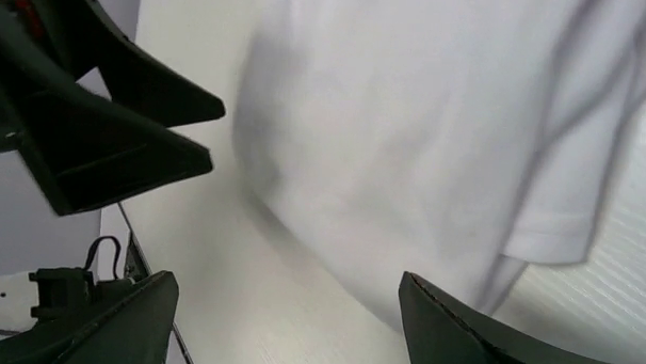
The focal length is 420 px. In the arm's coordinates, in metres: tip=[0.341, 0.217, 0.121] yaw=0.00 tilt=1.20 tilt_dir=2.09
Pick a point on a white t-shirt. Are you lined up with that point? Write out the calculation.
White t-shirt: pixel (429, 122)
Where the gripper would land if it went straight down: (448, 275)
Offset right in the image ≈ -0.008 m
Offset up in the image ≈ 0.080 m
Image right, in the arm's axes = (cos(yaw), sin(yaw)) = (cos(0.00), sin(0.00)) = (1.000, 0.000)
Image up, in the arm's axes = (-sin(yaw), cos(yaw)) = (0.000, 1.000)
Move = offset right * image right + offset up * image up = -0.008 * (1.000, 0.000) + 0.080 * (0.000, 1.000) = (-0.008, 0.080) m
Target = tip + move = (0.341, 0.217) + (-0.008, 0.080) = (0.333, 0.297) m
Length of the move = sqrt((-0.008)^2 + 0.080^2) = 0.080 m
Lined up (within 0.02 m)? 0.080 >= 0.02, so no
